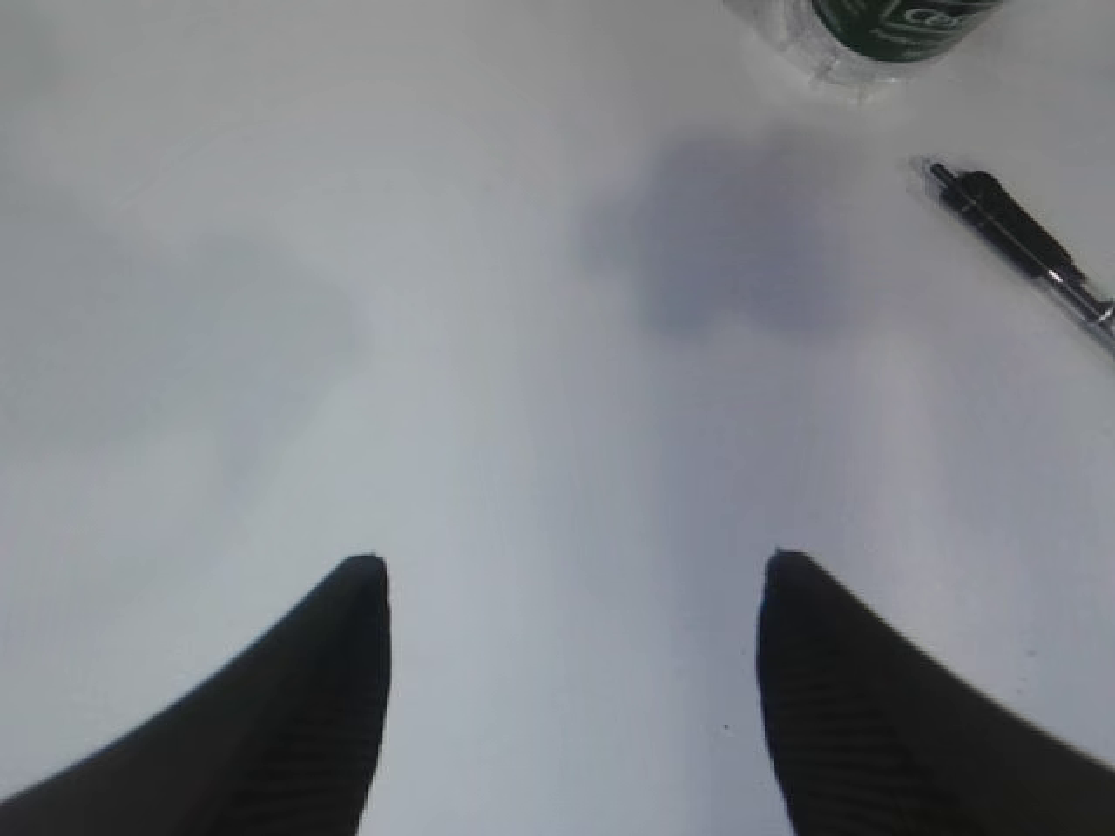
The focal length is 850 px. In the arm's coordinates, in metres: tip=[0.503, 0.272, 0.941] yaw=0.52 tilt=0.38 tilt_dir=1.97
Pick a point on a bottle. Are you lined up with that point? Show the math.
Bottle: at (864, 44)
Spot straight below the gripper: (542, 491)
Error right in the picture ≈ 0.098 m
Error up in the picture ≈ 0.143 m
Picture right, in the arm's axes = (cos(yaw), sin(yaw)) = (cos(0.52), sin(0.52)) = (0.868, 0.497)
Picture up, in the arm's axes = (-sin(yaw), cos(yaw)) = (-0.497, 0.868)
Move = error right × picture right + error up × picture up = 0.098 × (0.868, 0.497) + 0.143 × (-0.497, 0.868) = (0.014, 0.173) m
Goal = tip + move = (0.503, 0.272) + (0.014, 0.173) = (0.517, 0.445) m
Distance to move = √(0.014² + 0.173²) = 0.174 m
Lined up (within 0.02 m)? 0.174 ≥ 0.02, so no
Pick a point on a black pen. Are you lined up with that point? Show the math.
Black pen: at (973, 195)
Spot straight below the gripper: (542, 491)
Error right in the picture ≈ 0.142 m
Error up in the picture ≈ 0.101 m
Picture right, in the arm's axes = (cos(yaw), sin(yaw)) = (cos(0.52), sin(0.52)) = (0.868, 0.497)
Picture up, in the arm's axes = (-sin(yaw), cos(yaw)) = (-0.497, 0.868)
Move = error right × picture right + error up × picture up = 0.142 × (0.868, 0.497) + 0.101 × (-0.497, 0.868) = (0.073, 0.158) m
Goal = tip + move = (0.503, 0.272) + (0.073, 0.158) = (0.576, 0.430) m
Distance to move = √(0.073² + 0.158²) = 0.174 m
Lined up (within 0.02 m)? 0.174 ≥ 0.02, so no
